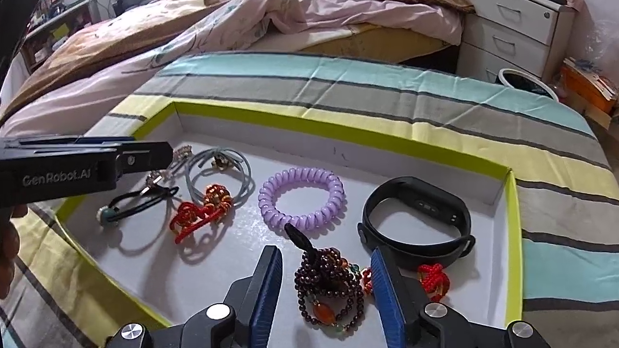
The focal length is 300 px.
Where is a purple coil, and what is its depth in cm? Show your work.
Location: (325, 177)
Opposite edges: (258, 199), (344, 199)
Size in the image = 344 − 258 = 86 px
Real size ≈ 5.3 cm
Depth = focal length × real size / size in the image = 300 × 5.3 / 86 = 18.5 cm
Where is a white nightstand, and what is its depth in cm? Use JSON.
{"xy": [514, 28], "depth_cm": 83.0}
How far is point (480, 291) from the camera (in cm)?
13.8
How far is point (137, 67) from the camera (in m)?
0.525
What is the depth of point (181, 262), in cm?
15.9
